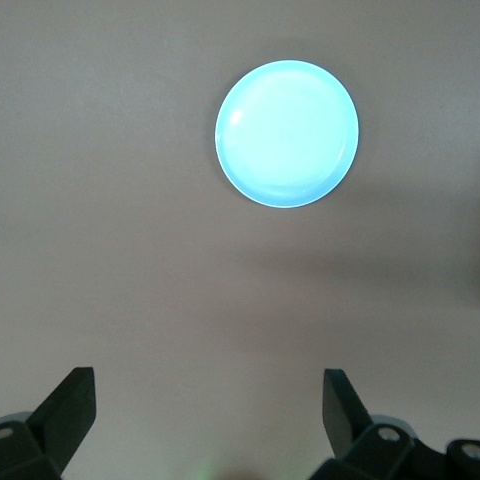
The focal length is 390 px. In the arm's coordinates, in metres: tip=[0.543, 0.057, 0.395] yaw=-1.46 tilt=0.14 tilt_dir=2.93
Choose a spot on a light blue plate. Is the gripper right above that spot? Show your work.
Light blue plate: at (286, 134)
Spot straight below the gripper: (238, 225)
Error right in the image ≈ 0.067 m
Error up in the image ≈ 0.123 m
Image right, in the arm's axes = (cos(yaw), sin(yaw)) = (cos(-1.46), sin(-1.46)) = (0.111, -0.994)
Image up, in the arm's axes = (-sin(yaw), cos(yaw)) = (0.994, 0.111)
Move = error right × image right + error up × image up = 0.067 × (0.111, -0.994) + 0.123 × (0.994, 0.111) = (0.130, -0.053) m
New position = tip + move = (0.543, 0.057) + (0.130, -0.053) = (0.673, 0.004) m
Distance to move = √(0.130² + (-0.053)²) = 0.140 m
Lined up (within 0.02 m)? 0.140 ≥ 0.02, so no
